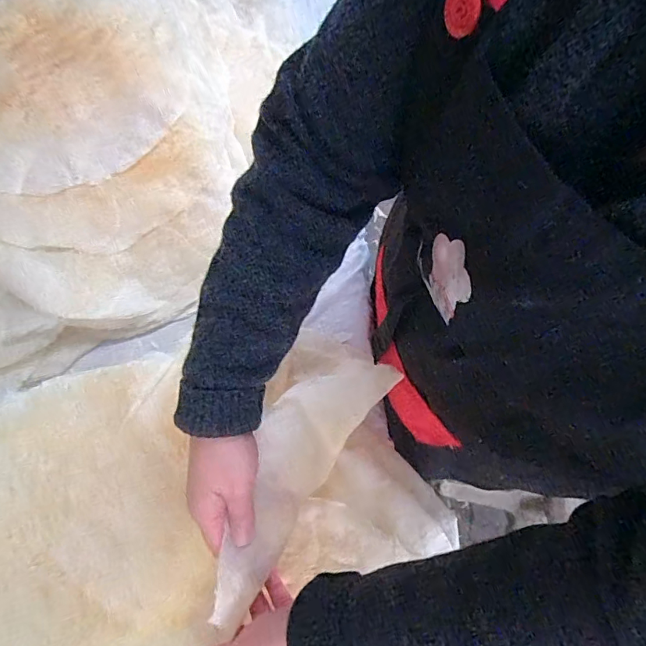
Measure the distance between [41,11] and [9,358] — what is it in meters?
0.441

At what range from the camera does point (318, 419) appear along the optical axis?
40.5cm

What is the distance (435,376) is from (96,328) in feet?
1.333

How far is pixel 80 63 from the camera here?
22.59 inches

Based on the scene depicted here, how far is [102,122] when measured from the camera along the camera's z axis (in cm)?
55.5

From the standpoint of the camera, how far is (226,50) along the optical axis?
69.8 centimetres

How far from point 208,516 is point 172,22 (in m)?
0.645

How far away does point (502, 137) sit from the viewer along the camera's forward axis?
209 millimetres

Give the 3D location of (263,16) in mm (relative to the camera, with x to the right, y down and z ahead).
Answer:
(-101, -524, 782)

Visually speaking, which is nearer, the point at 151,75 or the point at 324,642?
the point at 324,642

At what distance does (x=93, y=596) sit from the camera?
1.445ft

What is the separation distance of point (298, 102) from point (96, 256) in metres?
0.370

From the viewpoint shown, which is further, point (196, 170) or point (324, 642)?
point (196, 170)

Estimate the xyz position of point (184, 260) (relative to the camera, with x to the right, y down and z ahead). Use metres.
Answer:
(-0.178, -0.081, 0.588)

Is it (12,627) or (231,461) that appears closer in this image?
(231,461)

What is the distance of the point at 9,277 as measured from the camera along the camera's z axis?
508 millimetres

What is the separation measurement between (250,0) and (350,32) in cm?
69.0

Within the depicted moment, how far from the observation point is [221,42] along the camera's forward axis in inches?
27.49

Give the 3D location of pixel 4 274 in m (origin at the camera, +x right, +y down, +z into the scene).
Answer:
(-0.353, -0.053, 0.506)

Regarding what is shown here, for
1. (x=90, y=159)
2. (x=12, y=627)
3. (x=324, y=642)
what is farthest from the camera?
(x=90, y=159)

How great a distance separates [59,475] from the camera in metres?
0.471

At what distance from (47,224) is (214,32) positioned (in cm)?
40.0

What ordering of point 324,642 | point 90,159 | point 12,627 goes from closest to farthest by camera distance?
1. point 324,642
2. point 12,627
3. point 90,159
